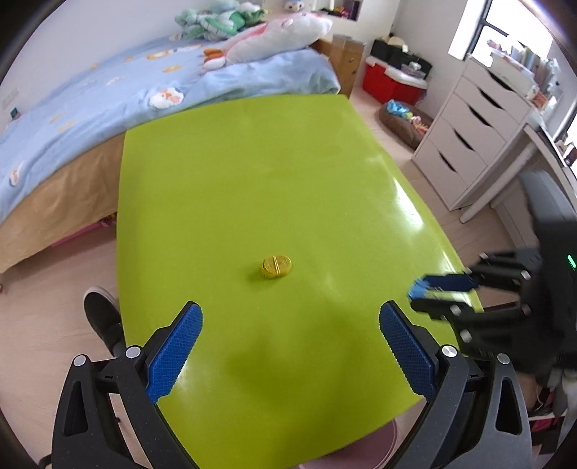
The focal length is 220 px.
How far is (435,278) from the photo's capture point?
0.577 ft

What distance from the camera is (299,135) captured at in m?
0.345

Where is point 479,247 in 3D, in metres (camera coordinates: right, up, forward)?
(0.925, -0.014, 0.800)

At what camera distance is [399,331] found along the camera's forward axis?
8.6cm

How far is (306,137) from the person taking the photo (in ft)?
1.129

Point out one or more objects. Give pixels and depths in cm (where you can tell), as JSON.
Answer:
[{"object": "pink bin", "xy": [361, 458]}, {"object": "red box", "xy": [390, 78], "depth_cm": 108.5}, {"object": "small yellow roll", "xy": [276, 266], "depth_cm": 22.0}, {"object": "green table", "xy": [252, 180], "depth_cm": 28.5}, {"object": "blue cover", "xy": [144, 83], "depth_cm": 40.8}]

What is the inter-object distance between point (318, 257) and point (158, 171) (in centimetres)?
26.3

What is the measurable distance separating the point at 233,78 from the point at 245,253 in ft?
1.327

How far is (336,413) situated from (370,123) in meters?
1.361

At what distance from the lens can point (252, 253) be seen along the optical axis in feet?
0.780

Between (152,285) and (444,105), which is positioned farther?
(444,105)

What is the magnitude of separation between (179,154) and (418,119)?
139.0 centimetres

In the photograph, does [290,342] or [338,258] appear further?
[338,258]

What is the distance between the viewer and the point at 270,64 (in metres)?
0.398

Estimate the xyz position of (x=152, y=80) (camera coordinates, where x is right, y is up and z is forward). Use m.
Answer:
(-0.404, 0.478, 0.417)

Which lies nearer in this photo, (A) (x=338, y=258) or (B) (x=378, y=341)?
(B) (x=378, y=341)

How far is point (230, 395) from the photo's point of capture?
0.549 ft

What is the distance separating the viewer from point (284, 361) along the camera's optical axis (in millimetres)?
190
